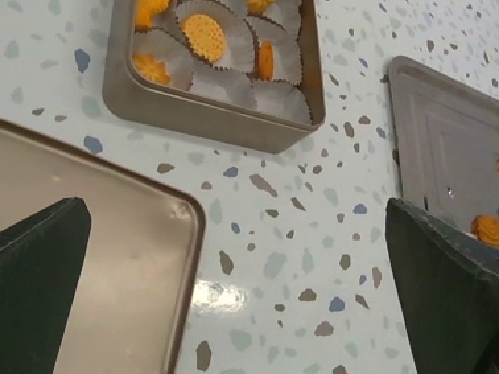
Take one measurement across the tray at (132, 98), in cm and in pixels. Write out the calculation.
True size ≈ 19.2 cm
Edge pixels: (114, 7), (318, 54)
Size in the image = √((318 - 114)² + (54 - 7)²) = 209 px
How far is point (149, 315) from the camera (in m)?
0.36
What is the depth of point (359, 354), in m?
0.44
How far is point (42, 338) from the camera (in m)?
0.12
